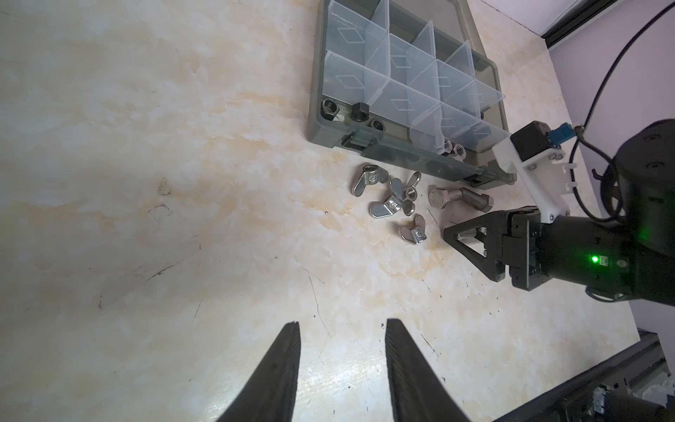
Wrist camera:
If the end effector should aim straight at the smoky organizer case at (315,120), what in-plane move is needed?
left by 1 inch / up by 2 inches
how far forward along the gripper's pointing direction is the smoky organizer case at (315,120) relative to the finger tips
6 inches
